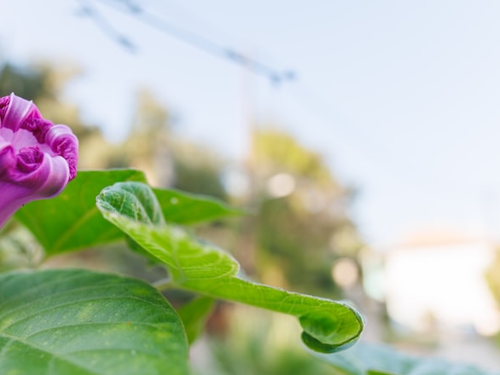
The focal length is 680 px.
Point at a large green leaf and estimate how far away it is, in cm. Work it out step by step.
Location: (219, 268)
Opposite edges: (96, 199), (352, 343)
Span in pixels = √((352 - 96)² + (343 - 199)²) = 294 px
True span ≈ 7.7 cm
Depth = focal length × true span / span in pixels = 680 × 7.7 / 294 = 17.8 cm
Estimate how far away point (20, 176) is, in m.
0.181
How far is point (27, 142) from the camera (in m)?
0.194
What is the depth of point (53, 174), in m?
0.183
